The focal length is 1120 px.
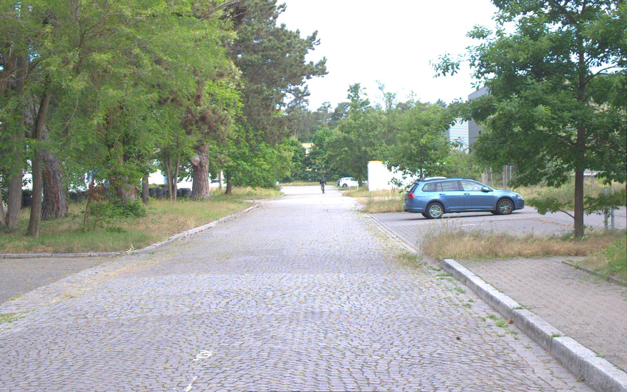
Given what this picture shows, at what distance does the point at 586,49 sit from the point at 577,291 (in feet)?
25.4

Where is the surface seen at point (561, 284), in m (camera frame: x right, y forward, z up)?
(3.28, 14.67, -1.21)

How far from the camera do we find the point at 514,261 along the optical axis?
18472mm

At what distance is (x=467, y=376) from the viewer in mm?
9020

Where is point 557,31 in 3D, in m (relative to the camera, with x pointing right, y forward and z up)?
(4.45, 20.26, 2.88)

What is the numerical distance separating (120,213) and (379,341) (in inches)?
760

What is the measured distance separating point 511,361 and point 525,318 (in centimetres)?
202

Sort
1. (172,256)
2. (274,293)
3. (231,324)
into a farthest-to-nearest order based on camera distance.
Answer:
1. (172,256)
2. (274,293)
3. (231,324)

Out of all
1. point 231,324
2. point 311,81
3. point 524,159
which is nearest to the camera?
point 231,324

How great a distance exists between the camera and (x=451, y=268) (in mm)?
19126

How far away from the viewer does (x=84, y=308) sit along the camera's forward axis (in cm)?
1391

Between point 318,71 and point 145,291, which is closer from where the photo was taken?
point 145,291

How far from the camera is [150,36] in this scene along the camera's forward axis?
2435 centimetres

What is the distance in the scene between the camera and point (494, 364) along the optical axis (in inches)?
374

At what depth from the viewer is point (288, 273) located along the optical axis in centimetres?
1794

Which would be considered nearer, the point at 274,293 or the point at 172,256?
the point at 274,293

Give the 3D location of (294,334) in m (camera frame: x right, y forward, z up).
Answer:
(-0.17, 11.03, -1.40)

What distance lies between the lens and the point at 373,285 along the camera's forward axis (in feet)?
52.6

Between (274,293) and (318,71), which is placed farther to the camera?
(318,71)

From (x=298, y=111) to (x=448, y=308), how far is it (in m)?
53.4

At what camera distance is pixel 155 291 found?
15.8 meters

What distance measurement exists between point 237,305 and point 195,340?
2816 mm

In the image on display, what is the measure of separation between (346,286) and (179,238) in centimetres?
1434
